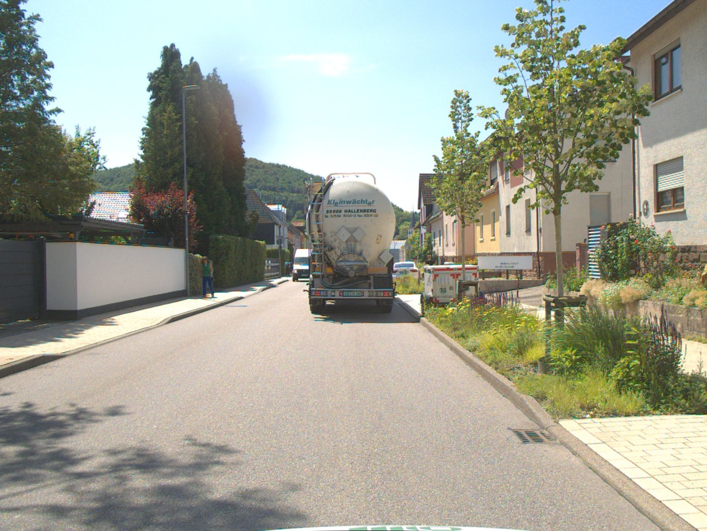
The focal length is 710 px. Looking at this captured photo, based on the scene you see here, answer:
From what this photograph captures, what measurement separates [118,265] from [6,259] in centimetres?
483

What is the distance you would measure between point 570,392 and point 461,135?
10546 millimetres

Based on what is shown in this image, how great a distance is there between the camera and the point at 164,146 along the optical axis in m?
38.6

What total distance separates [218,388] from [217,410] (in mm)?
1413

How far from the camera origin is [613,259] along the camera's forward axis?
59.2ft

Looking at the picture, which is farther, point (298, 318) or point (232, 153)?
point (232, 153)

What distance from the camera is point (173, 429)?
6.65 metres

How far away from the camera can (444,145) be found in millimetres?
16791

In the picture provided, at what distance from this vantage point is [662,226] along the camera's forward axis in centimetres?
1946

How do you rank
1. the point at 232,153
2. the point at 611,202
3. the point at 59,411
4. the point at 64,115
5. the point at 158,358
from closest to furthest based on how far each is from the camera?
the point at 59,411 < the point at 158,358 < the point at 64,115 < the point at 611,202 < the point at 232,153

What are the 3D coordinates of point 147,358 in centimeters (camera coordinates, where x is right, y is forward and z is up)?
(-336, 1173, -144)

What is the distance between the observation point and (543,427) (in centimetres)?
670

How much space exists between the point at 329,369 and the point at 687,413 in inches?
198

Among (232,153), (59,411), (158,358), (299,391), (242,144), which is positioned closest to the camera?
(59,411)

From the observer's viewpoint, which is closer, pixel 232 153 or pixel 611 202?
pixel 611 202

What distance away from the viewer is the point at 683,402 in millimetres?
7018

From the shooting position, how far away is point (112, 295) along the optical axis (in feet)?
66.2

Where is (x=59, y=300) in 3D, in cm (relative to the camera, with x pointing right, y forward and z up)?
(-723, 1772, -81)

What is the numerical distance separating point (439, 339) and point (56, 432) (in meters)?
9.05

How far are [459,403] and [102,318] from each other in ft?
42.0

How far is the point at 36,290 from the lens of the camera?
1745 centimetres

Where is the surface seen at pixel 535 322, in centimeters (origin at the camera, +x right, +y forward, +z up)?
(309, 1204, -92)

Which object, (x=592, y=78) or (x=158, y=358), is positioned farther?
(x=158, y=358)
